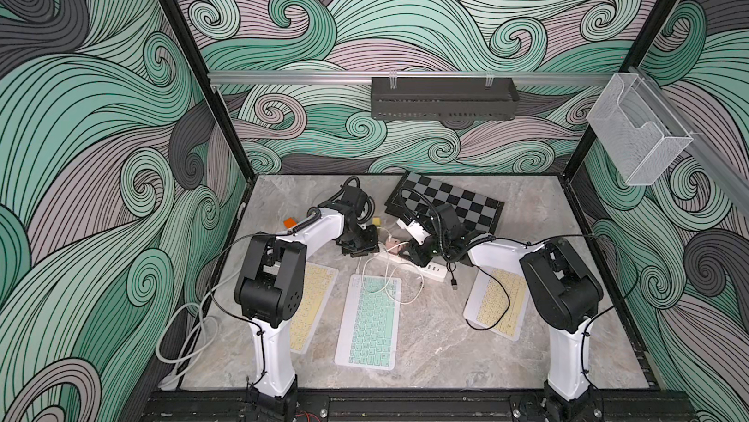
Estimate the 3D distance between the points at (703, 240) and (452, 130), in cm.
71.6
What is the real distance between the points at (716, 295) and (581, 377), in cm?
37.4
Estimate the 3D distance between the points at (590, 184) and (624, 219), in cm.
19.6
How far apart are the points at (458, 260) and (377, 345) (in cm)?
31.3
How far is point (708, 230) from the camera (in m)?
0.731
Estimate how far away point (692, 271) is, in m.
0.770
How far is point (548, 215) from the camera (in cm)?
112.4
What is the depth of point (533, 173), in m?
1.282
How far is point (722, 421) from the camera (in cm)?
69.9
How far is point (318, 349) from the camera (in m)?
0.847
